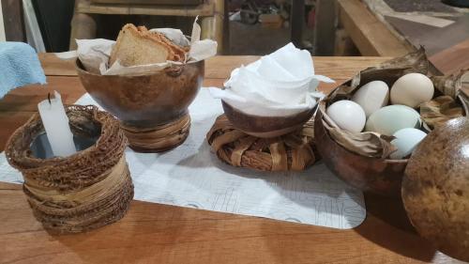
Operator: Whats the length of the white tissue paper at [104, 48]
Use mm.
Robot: 162
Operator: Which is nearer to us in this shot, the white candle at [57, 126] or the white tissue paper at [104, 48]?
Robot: white candle
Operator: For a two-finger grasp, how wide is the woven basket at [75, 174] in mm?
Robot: 123
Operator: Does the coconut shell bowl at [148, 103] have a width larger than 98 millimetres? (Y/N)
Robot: Y.
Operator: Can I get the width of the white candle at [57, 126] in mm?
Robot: 23
